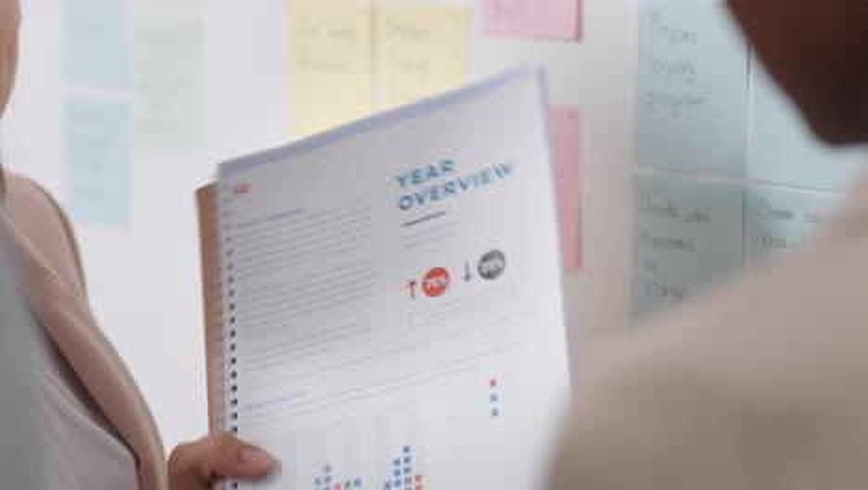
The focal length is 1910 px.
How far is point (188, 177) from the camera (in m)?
1.699
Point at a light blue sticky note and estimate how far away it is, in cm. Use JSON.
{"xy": [681, 238], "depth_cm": 136.2}
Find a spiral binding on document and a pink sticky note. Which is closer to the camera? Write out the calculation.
Spiral binding on document: pixel (227, 307), depth ~ 121.9 cm
Pink sticky note: pixel (568, 180), depth ~ 143.0 cm
Compare the depths: 121.9 < 143.0
Answer: spiral binding on document
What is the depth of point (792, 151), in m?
1.279
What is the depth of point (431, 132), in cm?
116.2
